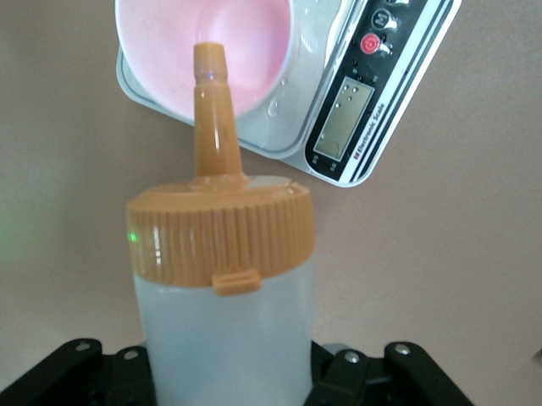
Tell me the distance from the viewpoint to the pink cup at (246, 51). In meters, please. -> 0.209 m
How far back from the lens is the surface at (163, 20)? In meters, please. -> 0.144 m
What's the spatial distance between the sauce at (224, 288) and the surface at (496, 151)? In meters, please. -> 0.237 m
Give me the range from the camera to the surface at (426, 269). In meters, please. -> 0.274 m
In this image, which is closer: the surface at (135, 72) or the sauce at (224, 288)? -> the sauce at (224, 288)
